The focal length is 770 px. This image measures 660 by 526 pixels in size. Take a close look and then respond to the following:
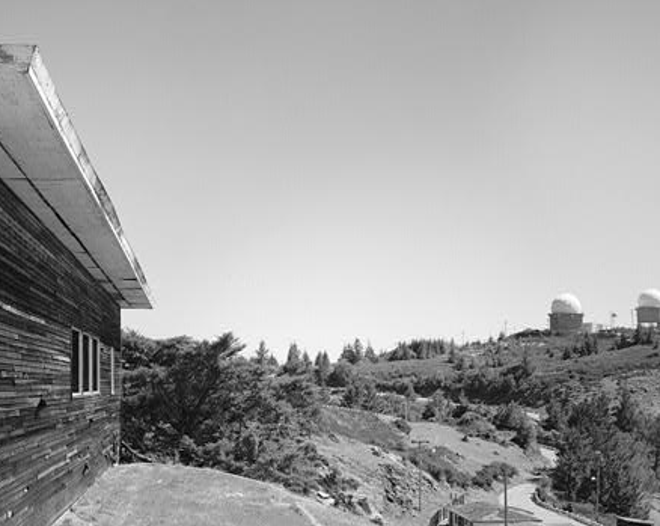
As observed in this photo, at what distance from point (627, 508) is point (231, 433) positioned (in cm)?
2959

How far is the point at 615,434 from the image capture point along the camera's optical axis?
52915 mm

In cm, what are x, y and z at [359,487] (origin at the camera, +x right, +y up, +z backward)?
(160, -1222, -4161)

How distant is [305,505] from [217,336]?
1646cm

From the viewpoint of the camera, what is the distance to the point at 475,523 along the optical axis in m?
36.7

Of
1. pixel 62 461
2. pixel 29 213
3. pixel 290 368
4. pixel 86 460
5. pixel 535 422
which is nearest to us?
pixel 29 213

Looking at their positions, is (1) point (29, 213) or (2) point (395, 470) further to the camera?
(2) point (395, 470)

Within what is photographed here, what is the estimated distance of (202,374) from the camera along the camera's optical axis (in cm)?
2988

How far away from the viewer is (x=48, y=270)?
9.89 m

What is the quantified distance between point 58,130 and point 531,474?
2371 inches

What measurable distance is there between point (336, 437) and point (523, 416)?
79.2 ft

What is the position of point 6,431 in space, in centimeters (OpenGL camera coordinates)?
(-335, -175, -780)

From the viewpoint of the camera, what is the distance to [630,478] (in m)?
48.8

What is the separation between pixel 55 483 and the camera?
34.1 feet

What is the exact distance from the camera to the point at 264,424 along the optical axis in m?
31.1

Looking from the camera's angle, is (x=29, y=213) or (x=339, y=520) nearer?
(x=29, y=213)

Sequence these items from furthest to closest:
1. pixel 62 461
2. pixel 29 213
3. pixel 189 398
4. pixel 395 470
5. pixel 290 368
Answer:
pixel 395 470
pixel 290 368
pixel 189 398
pixel 62 461
pixel 29 213

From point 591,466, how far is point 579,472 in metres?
1.50

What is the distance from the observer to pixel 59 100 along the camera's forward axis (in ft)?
19.2

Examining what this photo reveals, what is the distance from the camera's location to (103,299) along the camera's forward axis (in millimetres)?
15650

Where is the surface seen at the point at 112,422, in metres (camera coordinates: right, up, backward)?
(-4.90, -3.59, -17.02)

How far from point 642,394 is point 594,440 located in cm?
3124

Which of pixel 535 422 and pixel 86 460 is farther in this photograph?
pixel 535 422
